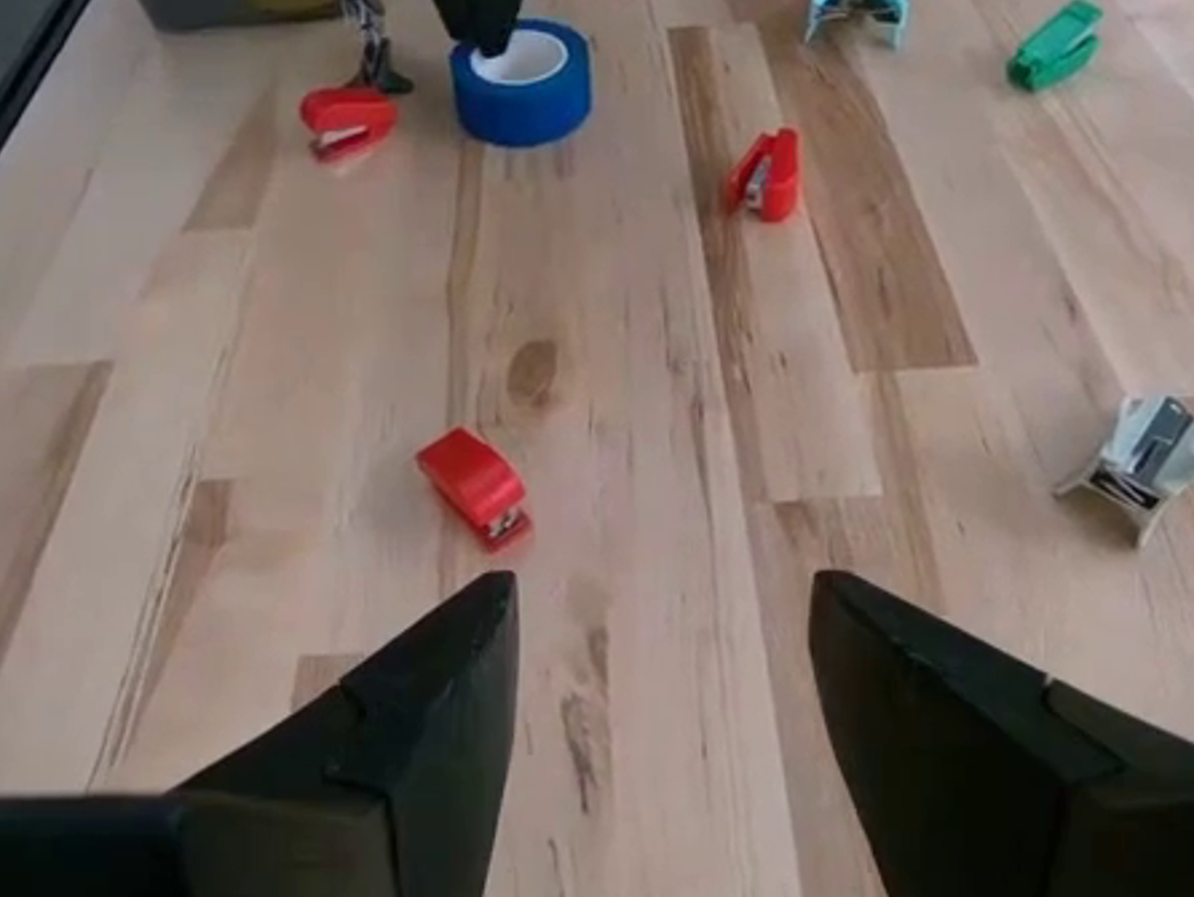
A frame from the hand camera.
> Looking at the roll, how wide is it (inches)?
approx. 2.3 inches
